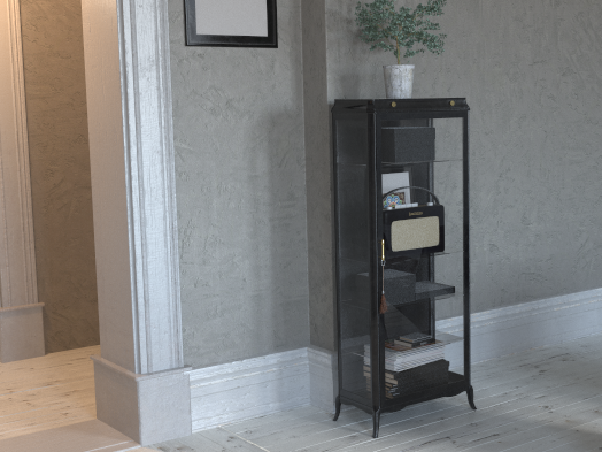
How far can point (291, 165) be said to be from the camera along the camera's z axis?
4.80 metres

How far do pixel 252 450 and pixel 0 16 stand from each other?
115 inches

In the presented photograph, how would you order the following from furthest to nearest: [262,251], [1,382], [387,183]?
[1,382], [262,251], [387,183]

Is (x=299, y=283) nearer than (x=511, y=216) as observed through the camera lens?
Yes

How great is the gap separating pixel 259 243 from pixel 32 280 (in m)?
1.88

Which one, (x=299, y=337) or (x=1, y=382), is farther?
(x=1, y=382)

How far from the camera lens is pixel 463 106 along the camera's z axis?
14.9 ft

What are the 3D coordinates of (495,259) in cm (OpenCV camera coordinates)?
(108, 19, 560)

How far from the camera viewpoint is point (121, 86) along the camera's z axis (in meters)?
4.33

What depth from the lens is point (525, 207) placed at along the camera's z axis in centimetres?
569

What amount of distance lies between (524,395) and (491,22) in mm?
1992

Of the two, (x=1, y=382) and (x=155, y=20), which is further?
(x=1, y=382)

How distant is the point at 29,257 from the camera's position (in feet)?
19.8

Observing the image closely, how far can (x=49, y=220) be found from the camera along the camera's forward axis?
609 cm

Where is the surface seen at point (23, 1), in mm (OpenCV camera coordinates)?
(-1525, -1244, 5891)

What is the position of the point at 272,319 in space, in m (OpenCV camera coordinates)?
(-0.13, 0.44, 4.83)

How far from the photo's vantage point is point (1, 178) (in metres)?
5.91

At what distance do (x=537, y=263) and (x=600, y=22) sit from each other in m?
1.49

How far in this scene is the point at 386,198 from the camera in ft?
14.3

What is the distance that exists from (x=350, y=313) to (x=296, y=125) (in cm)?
93

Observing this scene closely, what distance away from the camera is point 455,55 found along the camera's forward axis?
17.4 feet

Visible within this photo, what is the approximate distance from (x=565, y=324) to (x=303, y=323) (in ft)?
6.12

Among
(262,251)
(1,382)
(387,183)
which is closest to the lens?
(387,183)
